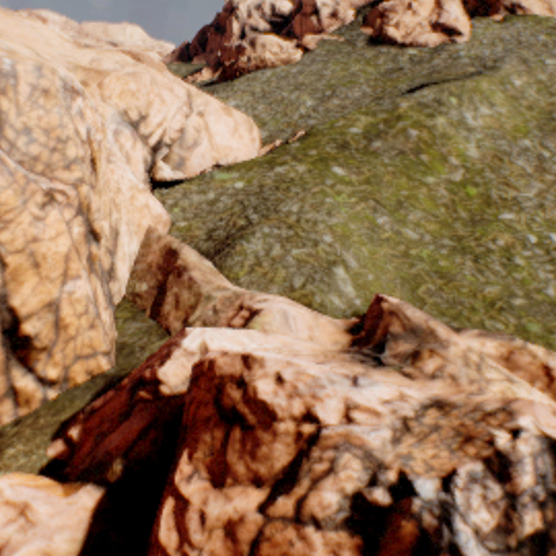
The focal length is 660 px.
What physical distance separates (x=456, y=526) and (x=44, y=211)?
18.8 meters

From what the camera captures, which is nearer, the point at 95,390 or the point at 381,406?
the point at 381,406

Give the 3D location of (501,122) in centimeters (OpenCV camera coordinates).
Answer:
(1906, -1370, 5769)

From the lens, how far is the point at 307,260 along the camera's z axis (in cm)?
3678

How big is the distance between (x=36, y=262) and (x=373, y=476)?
1588 centimetres

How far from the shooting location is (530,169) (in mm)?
51787

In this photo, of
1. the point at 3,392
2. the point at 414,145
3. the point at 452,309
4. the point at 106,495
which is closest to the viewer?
the point at 106,495

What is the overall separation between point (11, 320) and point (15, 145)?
7302mm

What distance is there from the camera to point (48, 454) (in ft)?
81.9

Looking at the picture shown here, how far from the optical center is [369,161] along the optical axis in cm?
4877

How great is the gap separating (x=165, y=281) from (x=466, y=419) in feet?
64.9

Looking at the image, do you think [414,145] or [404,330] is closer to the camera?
[404,330]

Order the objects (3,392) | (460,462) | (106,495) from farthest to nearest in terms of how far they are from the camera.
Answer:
(3,392) > (106,495) > (460,462)

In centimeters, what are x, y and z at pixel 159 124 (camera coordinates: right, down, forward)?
(-818, -1061, 4362)

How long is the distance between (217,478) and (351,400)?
14.2ft

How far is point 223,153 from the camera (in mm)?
51087

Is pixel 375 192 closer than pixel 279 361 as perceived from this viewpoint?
No

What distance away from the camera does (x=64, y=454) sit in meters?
24.8

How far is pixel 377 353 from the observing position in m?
29.0

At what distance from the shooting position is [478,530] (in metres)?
15.8

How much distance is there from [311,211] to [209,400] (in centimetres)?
2229

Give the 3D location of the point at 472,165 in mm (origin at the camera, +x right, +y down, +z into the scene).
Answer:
(14510, -8751, 50750)

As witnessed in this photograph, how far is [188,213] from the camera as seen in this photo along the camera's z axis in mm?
42597
